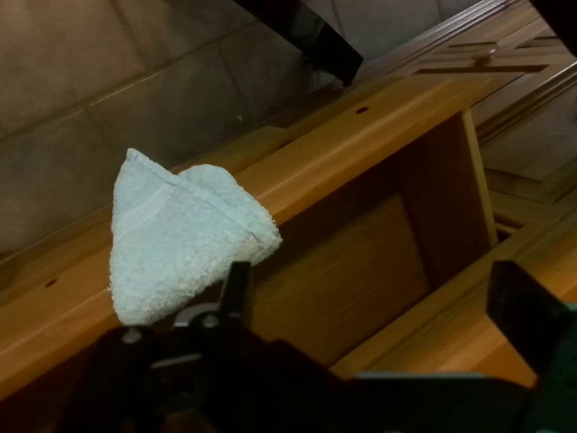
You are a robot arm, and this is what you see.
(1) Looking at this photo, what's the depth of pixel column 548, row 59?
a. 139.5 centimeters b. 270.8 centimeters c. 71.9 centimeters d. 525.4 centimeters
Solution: c
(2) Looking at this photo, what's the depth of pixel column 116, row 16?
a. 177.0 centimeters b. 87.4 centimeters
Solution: b
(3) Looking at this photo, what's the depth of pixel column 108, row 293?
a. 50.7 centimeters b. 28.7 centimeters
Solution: b
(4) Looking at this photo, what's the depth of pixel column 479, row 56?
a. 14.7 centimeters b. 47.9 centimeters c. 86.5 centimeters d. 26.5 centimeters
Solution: c
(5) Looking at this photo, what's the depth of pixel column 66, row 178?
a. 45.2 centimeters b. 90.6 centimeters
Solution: b
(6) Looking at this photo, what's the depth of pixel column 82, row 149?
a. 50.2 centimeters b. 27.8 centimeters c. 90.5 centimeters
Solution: c
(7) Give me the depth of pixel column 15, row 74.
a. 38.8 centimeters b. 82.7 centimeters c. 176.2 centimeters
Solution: b
